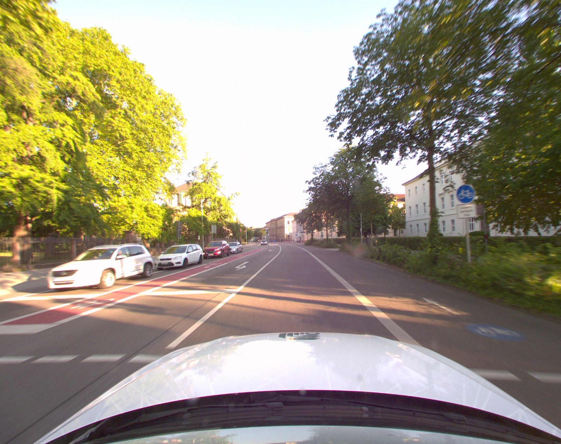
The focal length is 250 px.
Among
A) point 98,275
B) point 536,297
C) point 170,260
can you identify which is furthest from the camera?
point 170,260

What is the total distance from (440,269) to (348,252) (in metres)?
15.7

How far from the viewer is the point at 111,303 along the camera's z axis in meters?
6.95

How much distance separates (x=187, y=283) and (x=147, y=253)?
4303 millimetres

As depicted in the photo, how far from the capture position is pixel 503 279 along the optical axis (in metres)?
5.89

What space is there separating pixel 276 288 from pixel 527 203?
16.4m

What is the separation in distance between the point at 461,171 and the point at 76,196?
24201mm

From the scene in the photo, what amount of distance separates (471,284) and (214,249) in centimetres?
2068

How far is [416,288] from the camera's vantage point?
24.1 feet

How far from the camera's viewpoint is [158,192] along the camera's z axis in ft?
197

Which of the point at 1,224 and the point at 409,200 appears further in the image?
the point at 409,200

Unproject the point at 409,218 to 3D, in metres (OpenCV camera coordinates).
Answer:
(29.45, -0.74, 55.49)

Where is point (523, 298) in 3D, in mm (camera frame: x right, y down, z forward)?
(5232, 1624, 4994)

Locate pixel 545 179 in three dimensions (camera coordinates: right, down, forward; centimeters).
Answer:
(1510, -237, 1356)

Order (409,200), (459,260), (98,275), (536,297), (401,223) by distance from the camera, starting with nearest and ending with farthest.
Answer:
(536,297) → (459,260) → (98,275) → (409,200) → (401,223)

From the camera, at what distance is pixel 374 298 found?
20.4 ft

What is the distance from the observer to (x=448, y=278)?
767 centimetres

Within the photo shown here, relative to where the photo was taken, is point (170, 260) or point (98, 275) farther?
point (170, 260)

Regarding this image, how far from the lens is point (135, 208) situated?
2812 centimetres

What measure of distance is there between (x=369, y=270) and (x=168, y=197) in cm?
5862

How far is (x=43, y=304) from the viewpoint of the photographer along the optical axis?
764cm

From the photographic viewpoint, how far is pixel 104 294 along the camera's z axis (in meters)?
8.49

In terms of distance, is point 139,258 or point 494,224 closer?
point 139,258
